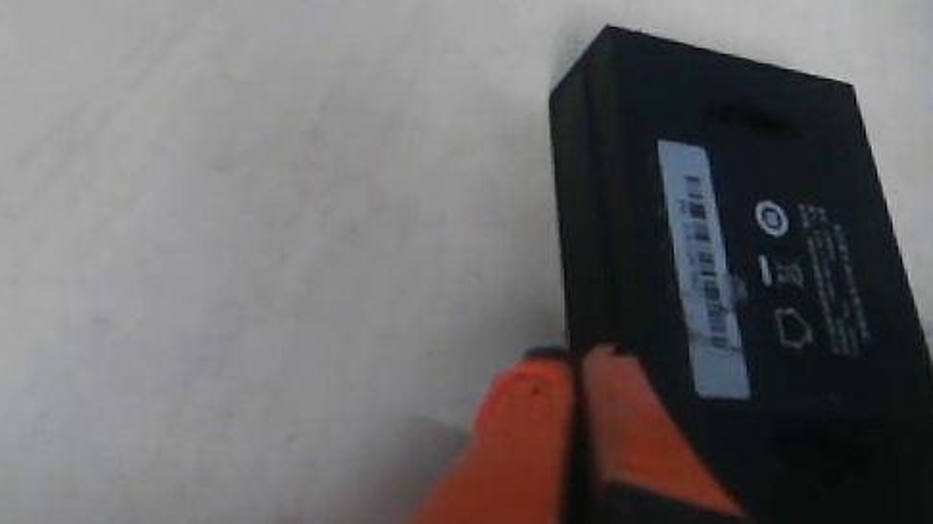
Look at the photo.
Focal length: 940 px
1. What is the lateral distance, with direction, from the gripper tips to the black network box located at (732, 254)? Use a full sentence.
In the left-right direction, the black network box located at (732, 254) is displaced from the claw by 0.9 in right.
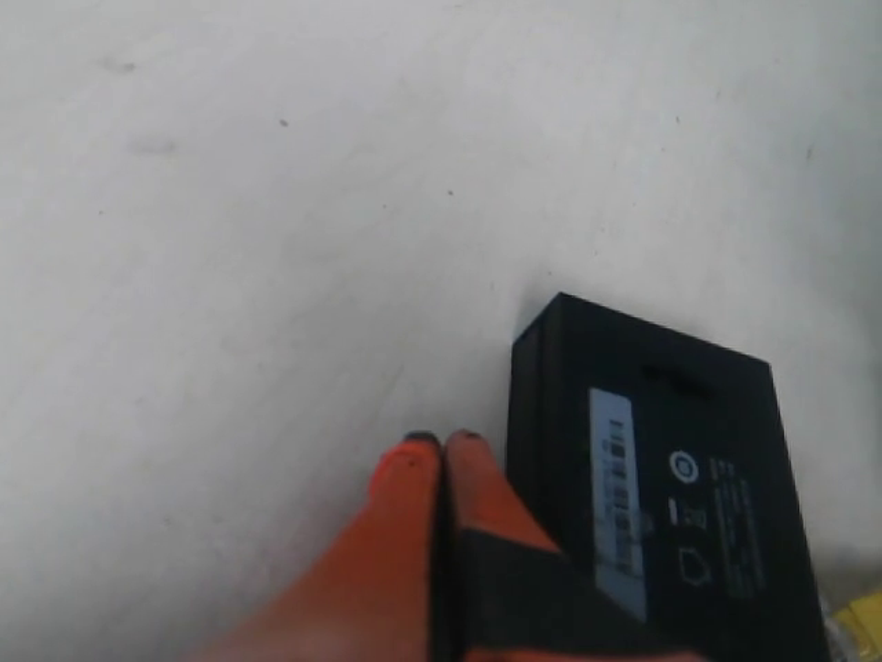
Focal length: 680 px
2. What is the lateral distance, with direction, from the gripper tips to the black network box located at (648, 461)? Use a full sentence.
In the left-right direction, the black network box located at (648, 461) is displaced from the claw by 1.4 in right.
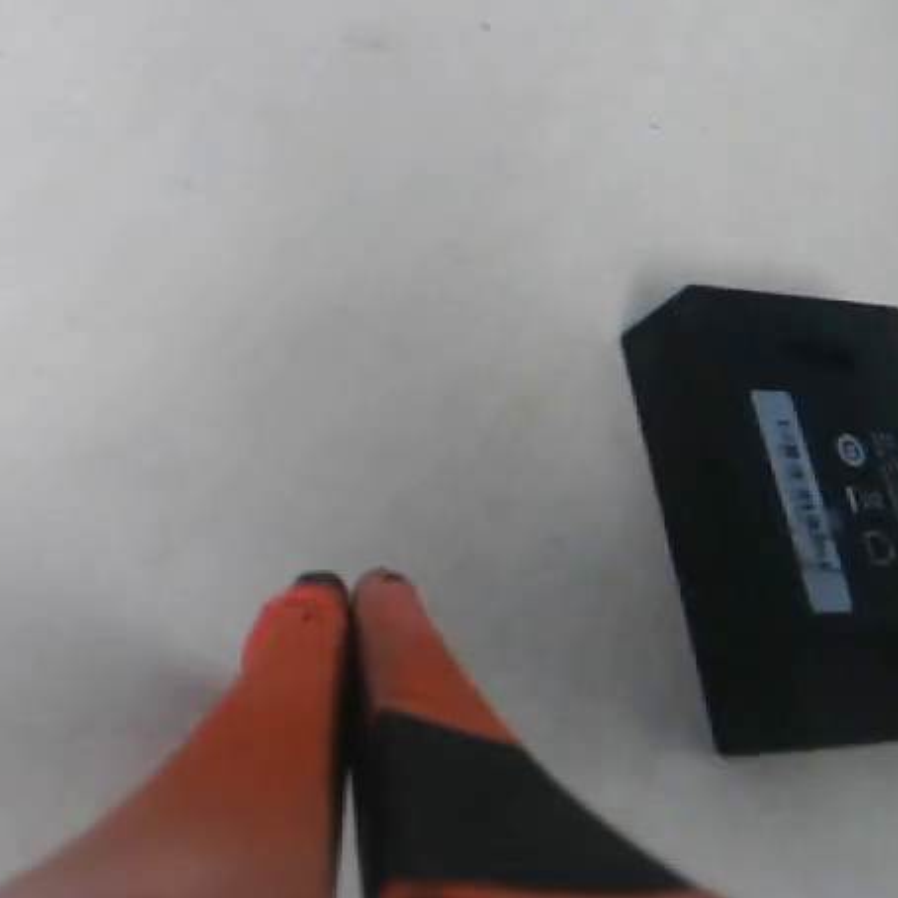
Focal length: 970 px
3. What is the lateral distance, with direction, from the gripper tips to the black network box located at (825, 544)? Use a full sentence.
In the left-right direction, the black network box located at (825, 544) is displaced from the claw by 3.2 in right.
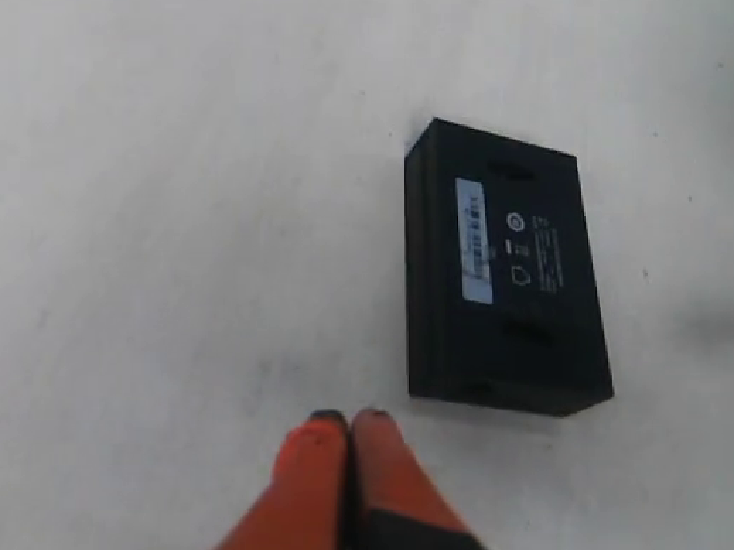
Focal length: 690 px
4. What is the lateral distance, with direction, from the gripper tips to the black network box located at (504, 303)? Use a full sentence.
In the left-right direction, the black network box located at (504, 303) is displaced from the claw by 1.7 in right.
